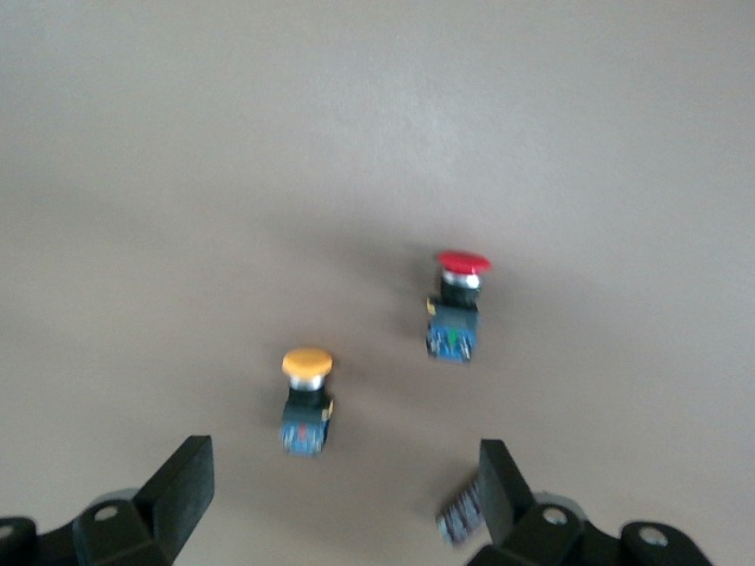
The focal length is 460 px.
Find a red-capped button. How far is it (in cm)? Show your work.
Pixel: (457, 262)
Edge pixels: (439, 260), (490, 265)
Size in the image = √((490 - 439)² + (265 - 260)²) = 51 px
True size ≈ 3.9 cm
Depth = focal length × true size / size in the image = 460 × 3.9 / 51 = 35.2 cm
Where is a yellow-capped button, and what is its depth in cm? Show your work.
Pixel: (302, 362)
Edge pixels: (282, 363), (332, 363)
Size in the image = 332 - 282 = 50 px
True size ≈ 3.9 cm
Depth = focal length × true size / size in the image = 460 × 3.9 / 50 = 35.9 cm
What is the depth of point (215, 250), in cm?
37.3
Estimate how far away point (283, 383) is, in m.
0.391
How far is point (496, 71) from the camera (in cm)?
32.5
